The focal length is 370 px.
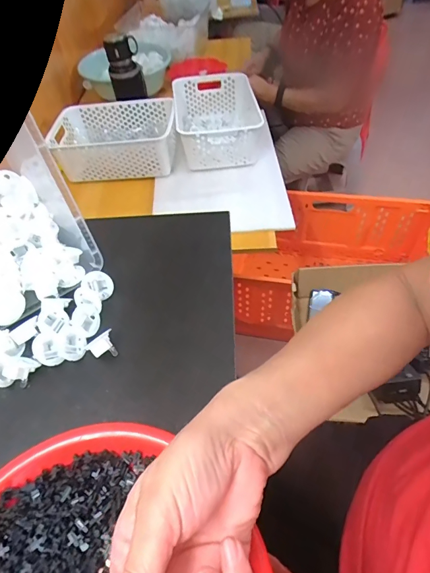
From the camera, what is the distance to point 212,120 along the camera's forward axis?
1.092m

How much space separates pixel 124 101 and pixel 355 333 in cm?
97.3

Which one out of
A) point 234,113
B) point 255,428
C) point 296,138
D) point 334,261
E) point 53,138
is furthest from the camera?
point 334,261

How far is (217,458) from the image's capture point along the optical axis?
20.8 centimetres

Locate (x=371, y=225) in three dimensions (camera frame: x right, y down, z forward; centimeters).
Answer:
(54.4, -21.1, 129.6)

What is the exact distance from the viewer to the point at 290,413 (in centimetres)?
24.1

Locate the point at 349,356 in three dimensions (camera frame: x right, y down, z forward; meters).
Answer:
(0.101, 0.052, 0.278)

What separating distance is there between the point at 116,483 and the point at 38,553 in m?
0.063

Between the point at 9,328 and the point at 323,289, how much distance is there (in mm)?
662

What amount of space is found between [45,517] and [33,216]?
0.325 m

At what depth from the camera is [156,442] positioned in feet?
0.957

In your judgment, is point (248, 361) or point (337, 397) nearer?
point (337, 397)

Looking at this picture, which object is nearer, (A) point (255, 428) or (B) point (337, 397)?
(A) point (255, 428)

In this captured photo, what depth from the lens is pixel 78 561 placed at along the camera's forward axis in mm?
255

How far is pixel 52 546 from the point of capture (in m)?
0.259

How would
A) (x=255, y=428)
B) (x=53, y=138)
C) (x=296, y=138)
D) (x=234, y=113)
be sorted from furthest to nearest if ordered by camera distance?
(x=296, y=138) > (x=234, y=113) > (x=53, y=138) > (x=255, y=428)

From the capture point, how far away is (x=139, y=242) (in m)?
0.461

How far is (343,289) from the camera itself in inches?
33.31

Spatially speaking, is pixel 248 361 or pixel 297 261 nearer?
pixel 248 361

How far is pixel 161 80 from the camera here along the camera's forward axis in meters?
1.274

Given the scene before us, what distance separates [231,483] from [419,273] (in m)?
0.225

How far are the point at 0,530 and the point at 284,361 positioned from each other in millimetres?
235

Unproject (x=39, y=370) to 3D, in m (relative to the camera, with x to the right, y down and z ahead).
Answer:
(-0.169, 0.081, 0.361)
